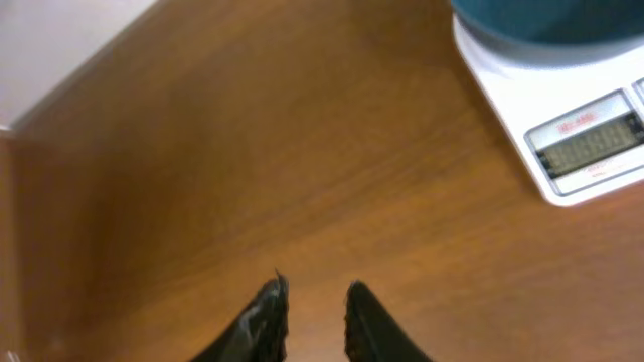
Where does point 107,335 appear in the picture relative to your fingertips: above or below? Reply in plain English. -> In the picture, point 107,335 is below the fingertips.
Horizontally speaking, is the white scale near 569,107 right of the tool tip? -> Yes.
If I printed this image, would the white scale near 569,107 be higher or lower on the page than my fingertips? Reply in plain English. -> In the image, the white scale near 569,107 appears higher than the fingertips.
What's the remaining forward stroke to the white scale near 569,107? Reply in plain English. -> The gripper's remaining advance to be level with the white scale near 569,107 is 0.17 metres.
